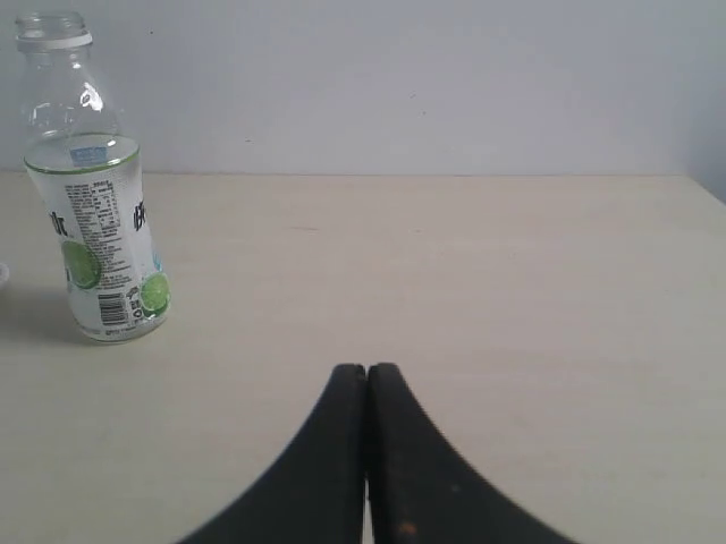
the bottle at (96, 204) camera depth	14.3in
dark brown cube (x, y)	no dark brown cube visible
